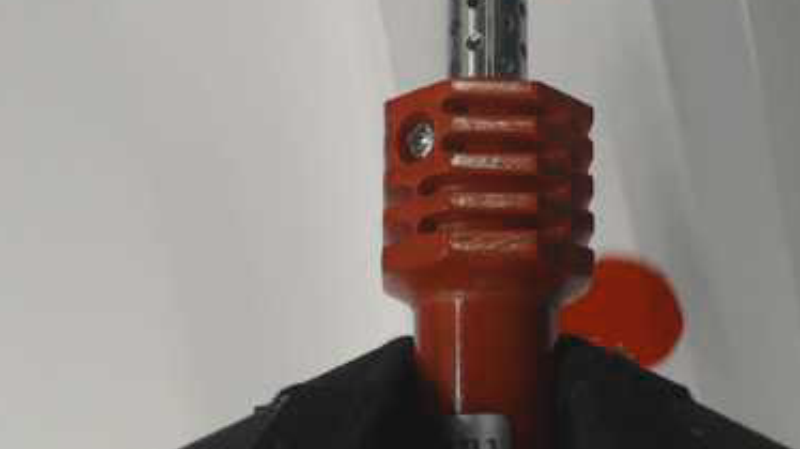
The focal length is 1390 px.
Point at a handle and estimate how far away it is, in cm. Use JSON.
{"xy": [486, 358], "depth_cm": 14.9}
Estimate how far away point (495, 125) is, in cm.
15.1
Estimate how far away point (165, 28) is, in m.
0.234
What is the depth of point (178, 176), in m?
0.233
